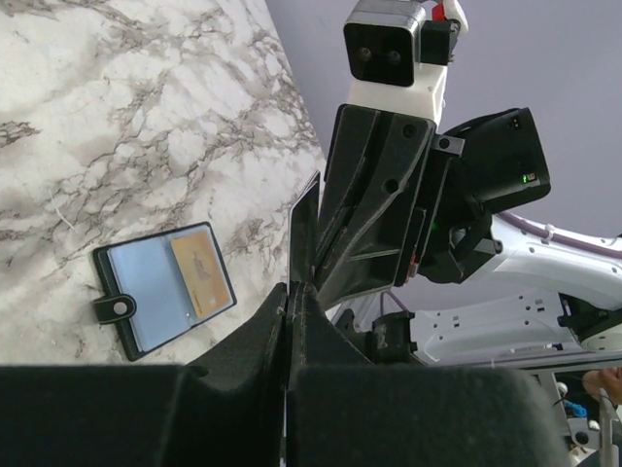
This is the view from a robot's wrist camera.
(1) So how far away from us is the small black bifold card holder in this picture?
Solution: 40.9 centimeters
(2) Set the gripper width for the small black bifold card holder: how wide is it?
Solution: 9.9 centimeters
